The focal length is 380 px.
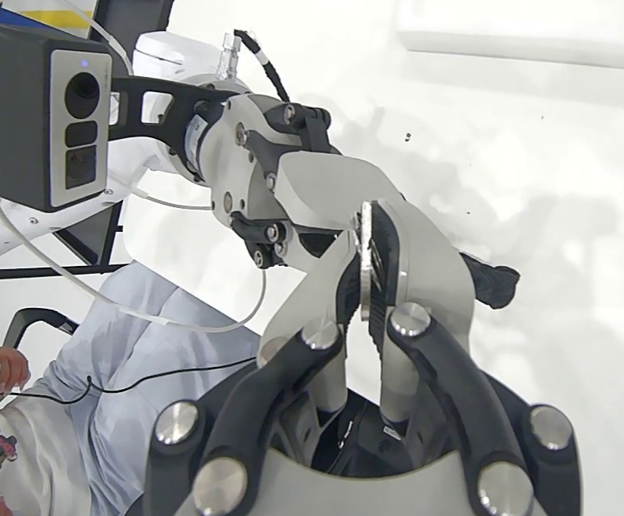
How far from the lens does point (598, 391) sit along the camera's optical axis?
0.299 m

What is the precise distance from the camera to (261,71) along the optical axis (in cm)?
50.9

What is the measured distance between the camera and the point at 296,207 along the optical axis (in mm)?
147

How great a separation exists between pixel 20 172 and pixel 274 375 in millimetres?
150

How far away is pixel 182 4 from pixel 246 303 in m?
0.481

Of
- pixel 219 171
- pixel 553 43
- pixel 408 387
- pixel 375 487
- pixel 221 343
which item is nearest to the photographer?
pixel 375 487

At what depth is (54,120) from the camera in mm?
154

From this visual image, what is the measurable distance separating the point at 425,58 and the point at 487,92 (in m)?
0.081

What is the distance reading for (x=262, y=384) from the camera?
0.250ft

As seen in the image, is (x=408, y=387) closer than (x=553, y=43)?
Yes

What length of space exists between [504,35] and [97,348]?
2.967 feet

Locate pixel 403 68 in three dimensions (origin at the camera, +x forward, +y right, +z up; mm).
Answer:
(394, 97, 210)

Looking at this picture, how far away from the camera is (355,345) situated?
1.456 ft

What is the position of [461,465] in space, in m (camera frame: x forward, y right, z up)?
(0.061, 0.024, -0.034)

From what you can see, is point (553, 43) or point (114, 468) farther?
point (114, 468)

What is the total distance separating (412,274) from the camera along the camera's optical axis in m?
0.087

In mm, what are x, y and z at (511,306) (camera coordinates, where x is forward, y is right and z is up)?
(341, 188, -47)

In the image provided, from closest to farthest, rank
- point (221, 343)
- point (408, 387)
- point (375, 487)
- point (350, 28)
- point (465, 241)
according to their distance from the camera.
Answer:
point (375, 487) → point (408, 387) → point (465, 241) → point (350, 28) → point (221, 343)

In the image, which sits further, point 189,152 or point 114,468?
point 114,468

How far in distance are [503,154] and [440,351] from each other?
1.083 feet

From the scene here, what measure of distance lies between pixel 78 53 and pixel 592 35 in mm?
348

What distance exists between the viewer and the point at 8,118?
0.156 m

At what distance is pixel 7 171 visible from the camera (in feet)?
0.543
